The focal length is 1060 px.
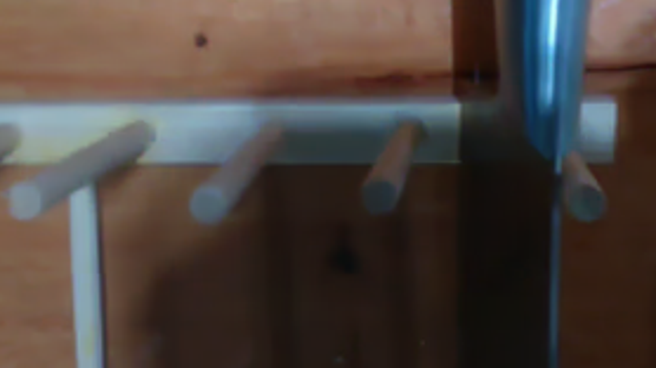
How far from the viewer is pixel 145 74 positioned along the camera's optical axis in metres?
0.356

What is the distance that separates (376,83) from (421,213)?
4.6cm

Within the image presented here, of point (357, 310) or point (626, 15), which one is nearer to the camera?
point (626, 15)

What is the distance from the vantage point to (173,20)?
351 mm

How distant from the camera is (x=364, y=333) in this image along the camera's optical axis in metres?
0.362

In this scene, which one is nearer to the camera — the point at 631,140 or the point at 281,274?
the point at 631,140

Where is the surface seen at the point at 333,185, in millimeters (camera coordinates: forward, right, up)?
(355, 2, 0)

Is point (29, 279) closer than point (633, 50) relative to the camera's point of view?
No

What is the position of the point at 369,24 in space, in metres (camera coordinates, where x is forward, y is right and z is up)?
(0.343, 0.013, 0.052)

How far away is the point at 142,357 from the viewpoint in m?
0.373

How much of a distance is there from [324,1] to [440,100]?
4.9 cm

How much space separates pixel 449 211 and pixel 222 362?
0.308ft

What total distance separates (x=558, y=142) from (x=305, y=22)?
5.01 inches

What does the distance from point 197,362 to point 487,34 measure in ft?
0.488

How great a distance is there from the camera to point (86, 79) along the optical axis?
0.359 metres

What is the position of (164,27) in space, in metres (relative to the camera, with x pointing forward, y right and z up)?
(0.351, -0.054, 0.051)

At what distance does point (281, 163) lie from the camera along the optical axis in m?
0.355

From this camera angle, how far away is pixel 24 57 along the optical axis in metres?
0.359

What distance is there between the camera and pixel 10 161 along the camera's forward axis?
1.172 feet

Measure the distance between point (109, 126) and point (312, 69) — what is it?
67mm

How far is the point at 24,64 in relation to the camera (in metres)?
0.360
